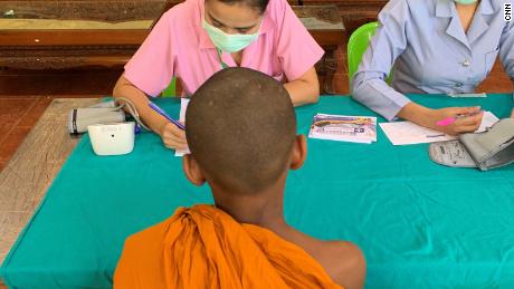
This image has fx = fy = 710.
Could you tell me whether the pen in hand located at (165, 115) would fit into a gap 0.03 m wide? Yes or no?
=> Yes.
The colorful booklet, length end to end in meters?
=> It comes to about 0.18 m.
